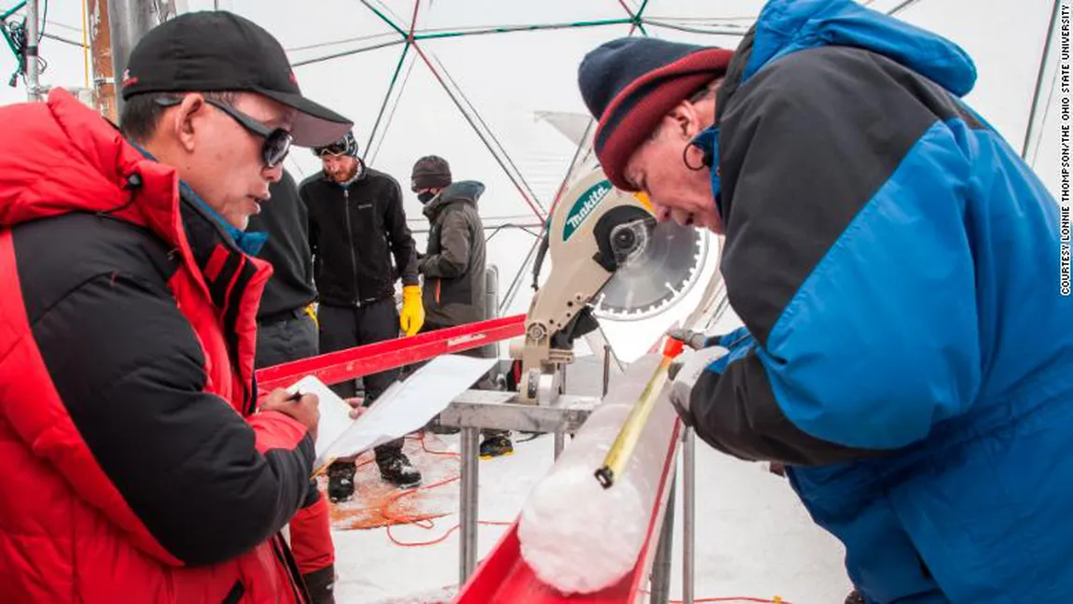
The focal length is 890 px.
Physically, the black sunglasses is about 17.7 centimetres in length.
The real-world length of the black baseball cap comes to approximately 26.7 centimetres.
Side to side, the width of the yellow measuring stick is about 2.2 centimetres.
